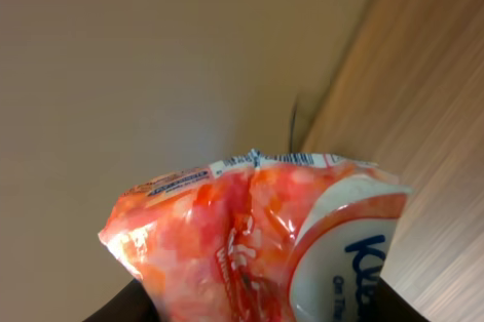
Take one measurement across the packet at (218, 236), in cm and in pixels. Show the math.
Actual span ~ 6.0 cm
Edge pixels: (100, 236), (392, 236)
Span in pixels = 392 - 100 = 292 px
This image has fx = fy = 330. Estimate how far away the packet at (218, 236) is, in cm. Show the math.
Depth = focal length * actual span / span in pixels = 330 * 6.0 / 292 = 6.8 cm
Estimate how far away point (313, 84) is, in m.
0.43
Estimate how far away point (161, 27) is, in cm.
28.3
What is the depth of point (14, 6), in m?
0.22
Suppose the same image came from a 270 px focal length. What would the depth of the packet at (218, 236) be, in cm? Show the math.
Depth = focal length * actual span / span in pixels = 270 * 6.0 / 292 = 5.5 cm
